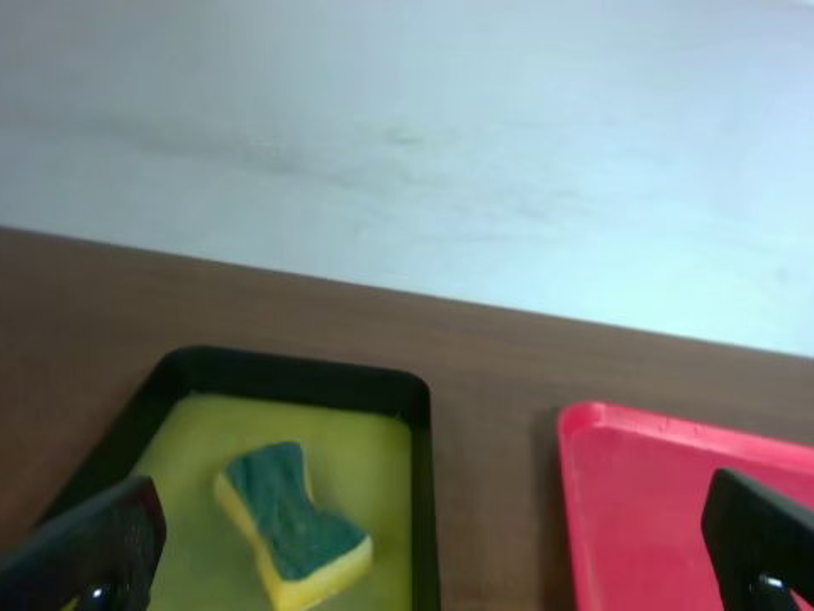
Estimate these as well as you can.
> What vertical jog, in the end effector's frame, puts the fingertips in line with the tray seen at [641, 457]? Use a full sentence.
The up/down offset of the tray seen at [641, 457] from the tool axis, in the end effector's frame, is 226 millimeters down.
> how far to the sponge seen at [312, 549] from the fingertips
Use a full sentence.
The separation between the fingertips and the sponge seen at [312, 549] measures 206 millimeters.
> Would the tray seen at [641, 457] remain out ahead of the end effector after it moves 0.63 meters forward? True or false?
False.
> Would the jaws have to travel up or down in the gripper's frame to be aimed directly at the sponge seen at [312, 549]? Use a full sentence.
In the tool frame, pointing straight at the sponge seen at [312, 549] requires the gripper to move down.
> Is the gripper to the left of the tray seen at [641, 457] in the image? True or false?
True.
